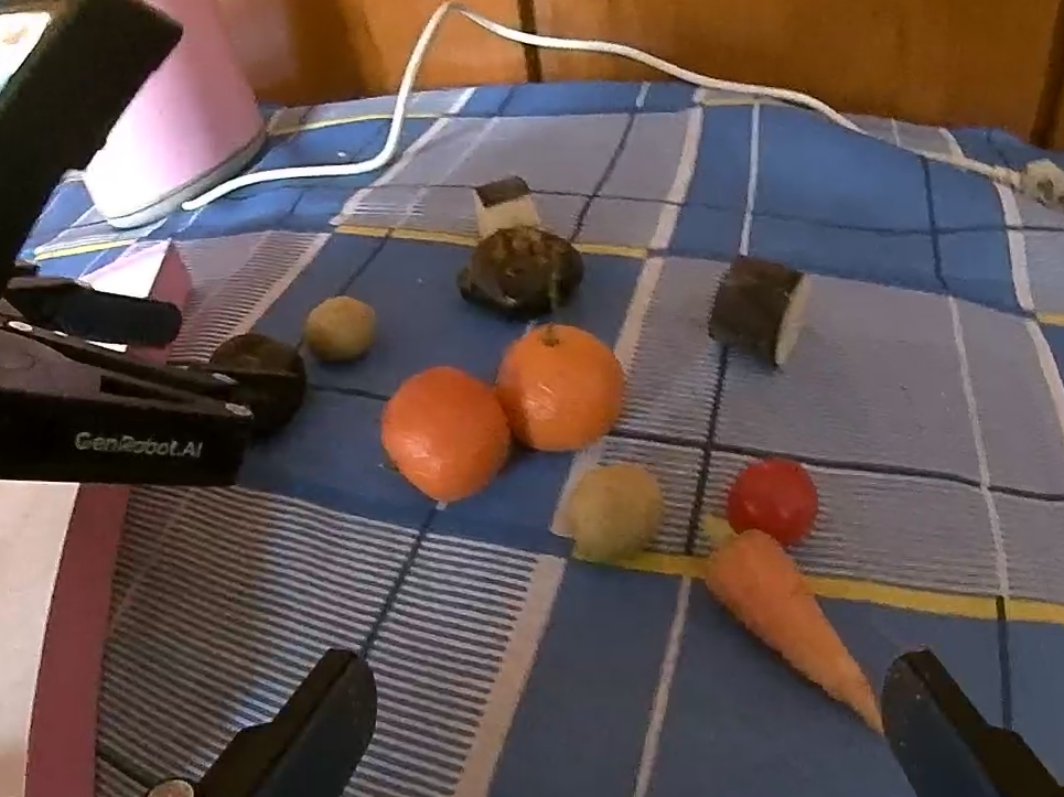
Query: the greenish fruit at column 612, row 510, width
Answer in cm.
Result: 2.7 centimetres.
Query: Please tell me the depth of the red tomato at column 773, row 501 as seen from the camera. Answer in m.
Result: 0.179 metres.
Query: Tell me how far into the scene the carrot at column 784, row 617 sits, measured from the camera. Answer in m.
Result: 0.161 metres.
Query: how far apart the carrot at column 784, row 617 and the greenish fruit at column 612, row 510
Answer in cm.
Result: 5.3 centimetres.
